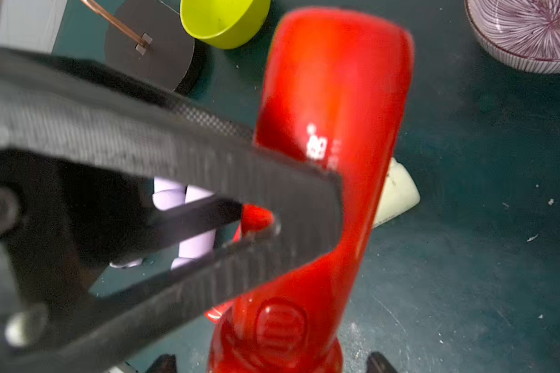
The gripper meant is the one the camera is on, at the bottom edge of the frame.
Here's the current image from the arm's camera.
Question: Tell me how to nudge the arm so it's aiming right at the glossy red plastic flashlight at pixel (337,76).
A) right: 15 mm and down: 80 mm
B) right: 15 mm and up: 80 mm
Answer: B)

